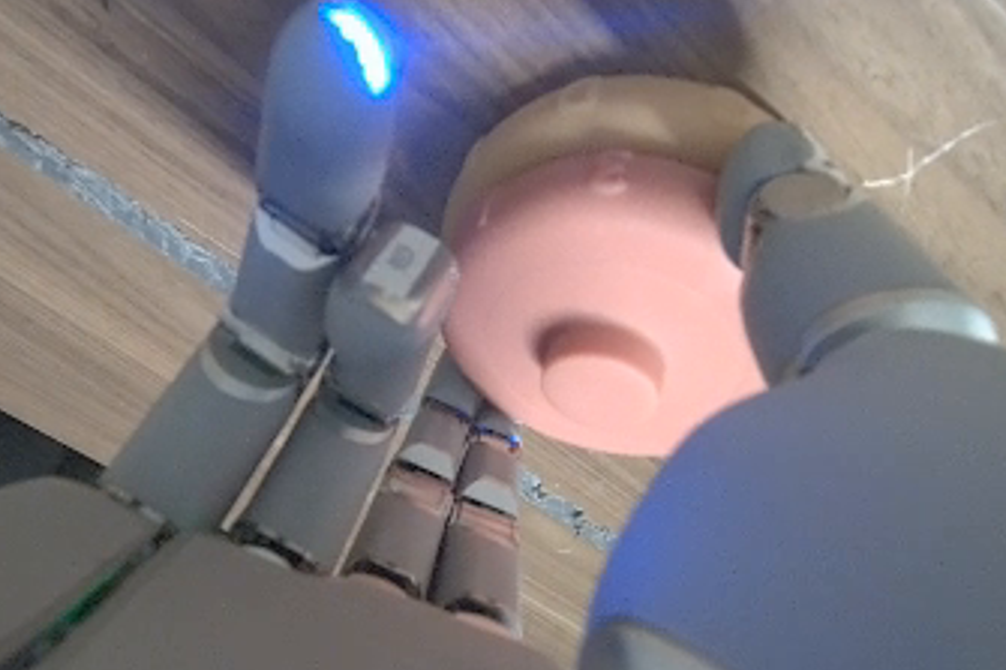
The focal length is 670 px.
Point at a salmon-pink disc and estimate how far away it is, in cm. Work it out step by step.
Pixel: (599, 338)
Edges: (563, 157), (622, 452)
Span in pixels = sqrt((622 - 563)^2 + (452 - 157)^2) = 301 px
Real span: about 6.6 cm
Distance from the camera = focal length * real span / span in pixels = 670 * 6.6 / 301 = 14.7 cm
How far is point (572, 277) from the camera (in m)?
0.128
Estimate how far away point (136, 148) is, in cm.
19.2
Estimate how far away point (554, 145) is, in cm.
12.6
